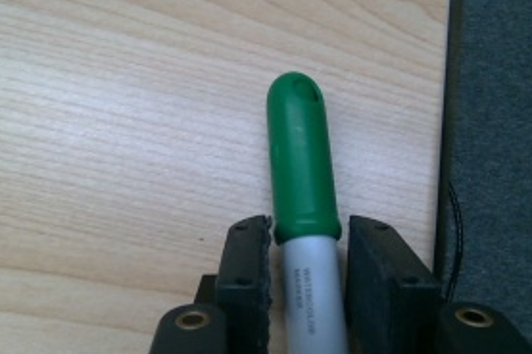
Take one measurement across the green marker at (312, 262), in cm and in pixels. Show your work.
Real span ≈ 1.1 cm
Opposite edges: (285, 265), (337, 261)
Apparent span = √((337 − 285)² + (265 − 261)²) = 52 px
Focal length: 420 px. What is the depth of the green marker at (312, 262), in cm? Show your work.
Distance from the camera = focal length × real span ÷ apparent span = 420 × 1.1 ÷ 52 = 8.9 cm
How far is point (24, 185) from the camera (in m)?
0.12
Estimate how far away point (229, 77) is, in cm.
12.9
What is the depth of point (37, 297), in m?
0.11
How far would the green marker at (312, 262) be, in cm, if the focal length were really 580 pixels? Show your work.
Distance from the camera = focal length × real span ÷ apparent span = 580 × 1.1 ÷ 52 = 12.3 cm
